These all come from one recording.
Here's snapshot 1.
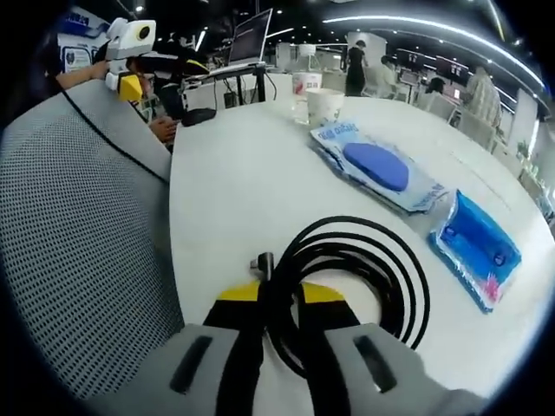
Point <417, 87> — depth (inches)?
82.9
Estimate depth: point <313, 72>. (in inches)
11.3
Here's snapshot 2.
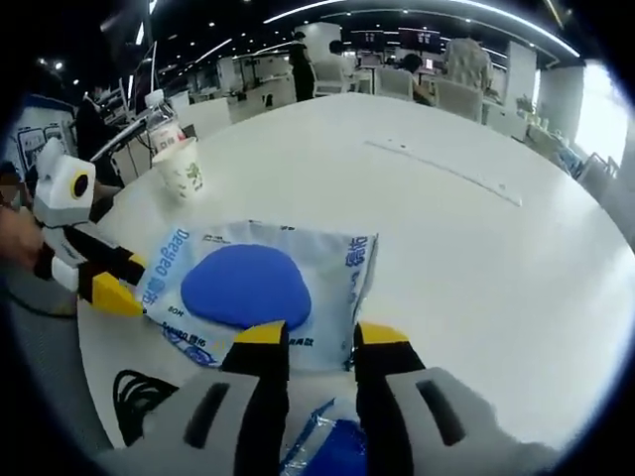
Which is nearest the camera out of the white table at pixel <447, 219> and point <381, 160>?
white table at pixel <447, 219>
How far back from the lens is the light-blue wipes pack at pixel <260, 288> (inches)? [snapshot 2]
5.8
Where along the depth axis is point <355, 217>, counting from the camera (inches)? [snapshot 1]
6.6
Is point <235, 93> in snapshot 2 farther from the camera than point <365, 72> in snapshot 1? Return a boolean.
true
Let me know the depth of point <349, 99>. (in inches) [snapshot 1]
24.3
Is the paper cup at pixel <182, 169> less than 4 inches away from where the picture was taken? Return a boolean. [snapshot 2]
false
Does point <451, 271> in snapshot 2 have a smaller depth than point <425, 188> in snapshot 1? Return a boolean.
true
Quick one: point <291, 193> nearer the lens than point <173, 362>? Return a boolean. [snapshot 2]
false
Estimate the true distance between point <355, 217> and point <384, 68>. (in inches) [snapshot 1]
121.8
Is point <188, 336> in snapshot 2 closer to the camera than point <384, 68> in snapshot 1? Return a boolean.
true
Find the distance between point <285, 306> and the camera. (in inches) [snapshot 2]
5.4
